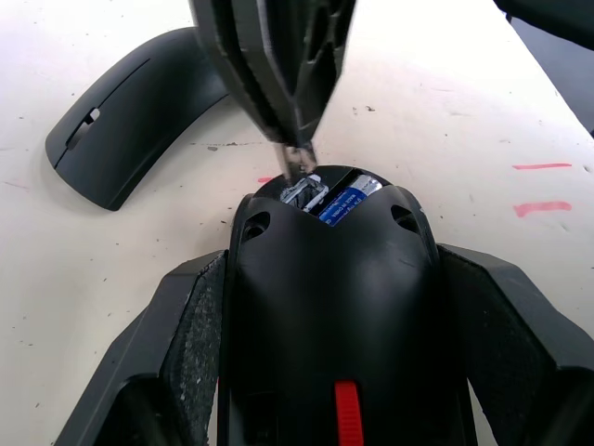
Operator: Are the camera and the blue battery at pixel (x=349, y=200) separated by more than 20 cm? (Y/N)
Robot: N.
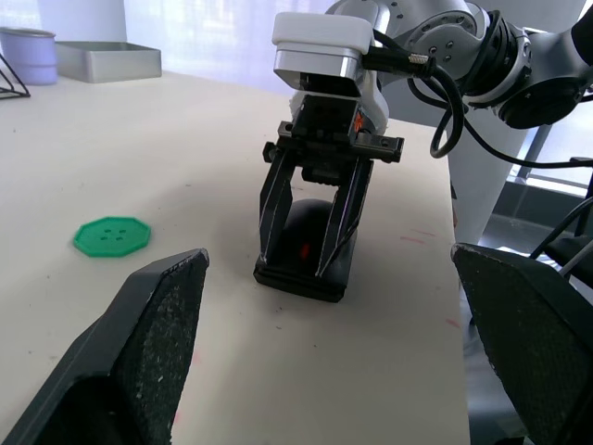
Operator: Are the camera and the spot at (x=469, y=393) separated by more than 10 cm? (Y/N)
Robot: Y.
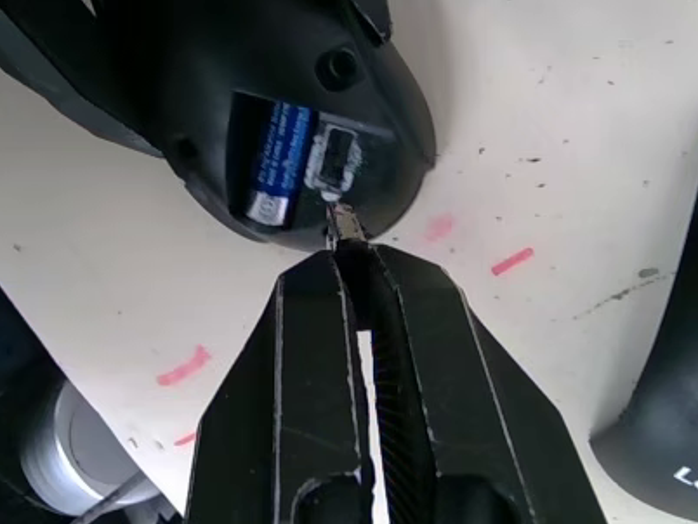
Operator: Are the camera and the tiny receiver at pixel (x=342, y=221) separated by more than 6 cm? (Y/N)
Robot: Y.
